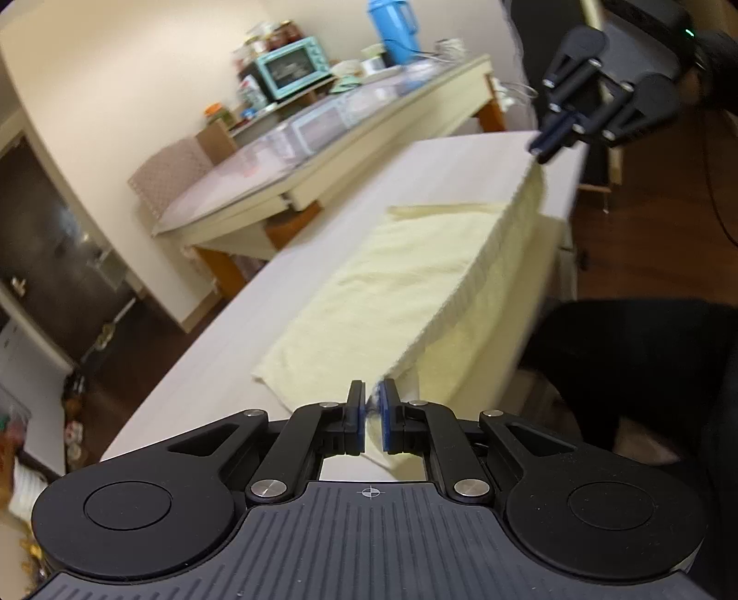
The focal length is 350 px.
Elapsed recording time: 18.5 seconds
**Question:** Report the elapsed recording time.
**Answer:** 18.5 seconds

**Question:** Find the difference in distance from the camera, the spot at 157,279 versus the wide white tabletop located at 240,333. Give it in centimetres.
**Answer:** 124.2 cm

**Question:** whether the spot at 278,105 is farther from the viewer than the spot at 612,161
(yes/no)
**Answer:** Yes

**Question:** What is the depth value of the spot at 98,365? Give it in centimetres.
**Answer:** 218.3 cm

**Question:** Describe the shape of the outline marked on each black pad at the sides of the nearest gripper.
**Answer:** The outline on each pad is round, like a circle.

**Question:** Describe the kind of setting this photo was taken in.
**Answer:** It is an indoor room with pale walls, tables and a dark brown floor.

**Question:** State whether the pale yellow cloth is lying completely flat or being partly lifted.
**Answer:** The pale yellow cloth is partly lifted, with one edge held up by the grippers.

